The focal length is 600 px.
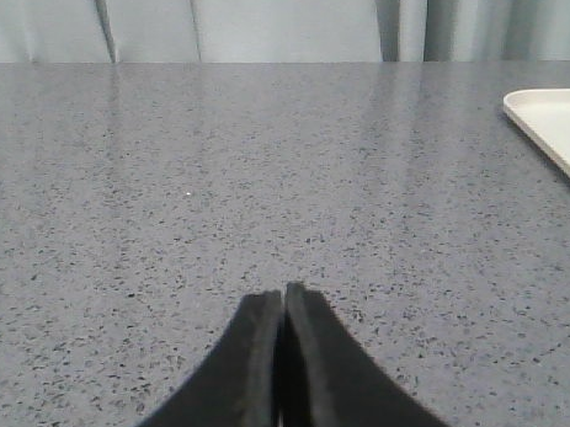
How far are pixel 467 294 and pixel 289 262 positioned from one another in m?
0.080

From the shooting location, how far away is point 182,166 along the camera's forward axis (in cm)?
38.6

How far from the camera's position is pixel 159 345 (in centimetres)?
23.1

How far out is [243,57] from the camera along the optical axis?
63.0 centimetres

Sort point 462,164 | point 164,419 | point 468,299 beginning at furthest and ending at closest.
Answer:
point 462,164, point 468,299, point 164,419

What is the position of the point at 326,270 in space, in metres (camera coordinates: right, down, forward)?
(0.019, 0.026, 0.276)

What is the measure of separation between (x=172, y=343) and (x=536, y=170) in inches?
9.97

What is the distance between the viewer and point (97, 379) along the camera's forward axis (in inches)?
8.50

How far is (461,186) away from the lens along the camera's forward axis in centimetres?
35.3

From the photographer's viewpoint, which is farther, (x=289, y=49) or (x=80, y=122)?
(x=289, y=49)

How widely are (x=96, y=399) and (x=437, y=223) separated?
18.8cm

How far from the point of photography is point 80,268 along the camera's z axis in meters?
0.279

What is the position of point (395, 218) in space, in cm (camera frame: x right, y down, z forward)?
(5.9, 0.3, 31.9)

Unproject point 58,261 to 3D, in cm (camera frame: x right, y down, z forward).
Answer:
(-10.6, 2.2, 28.5)

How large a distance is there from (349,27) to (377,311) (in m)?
0.430

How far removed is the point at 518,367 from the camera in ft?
0.720

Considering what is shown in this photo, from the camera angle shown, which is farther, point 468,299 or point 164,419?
point 468,299

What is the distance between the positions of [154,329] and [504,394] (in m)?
0.130

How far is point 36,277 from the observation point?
0.273 m

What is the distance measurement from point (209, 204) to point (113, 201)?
0.055m

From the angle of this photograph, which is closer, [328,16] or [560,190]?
[560,190]

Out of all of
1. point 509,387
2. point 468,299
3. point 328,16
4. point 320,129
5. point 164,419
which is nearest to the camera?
point 164,419

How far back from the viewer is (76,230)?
1.023 ft
